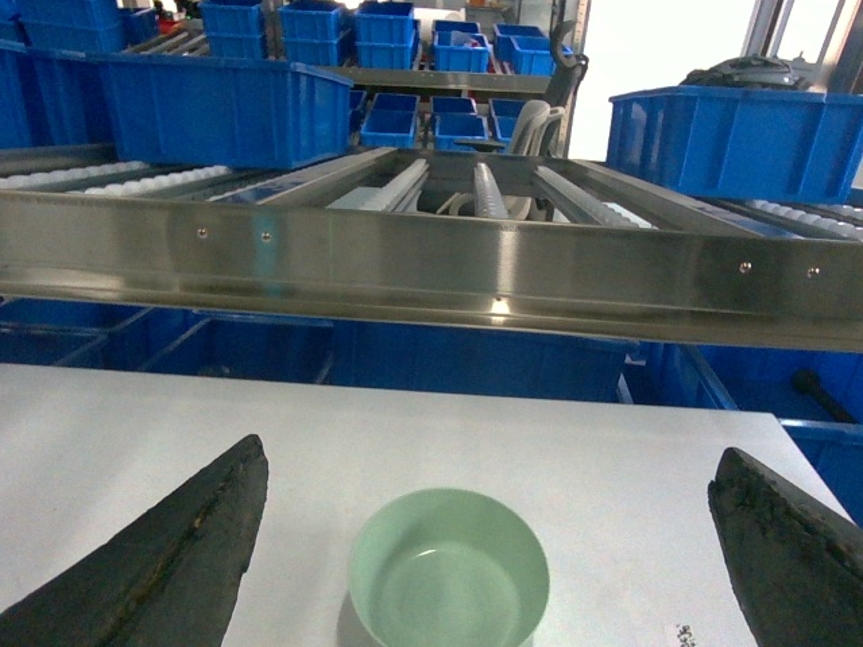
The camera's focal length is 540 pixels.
Quick one: lateral offset from the jaws to the green bowl? Use inches.

0.3 inches left.

Determine the axial distance between the fingertips and the green bowl. Use inches.

Approx. 6.4 inches.

What up/down adjustment of the end effector, in its own frame, centers it on the green bowl? Use inches.

10.1 inches down.

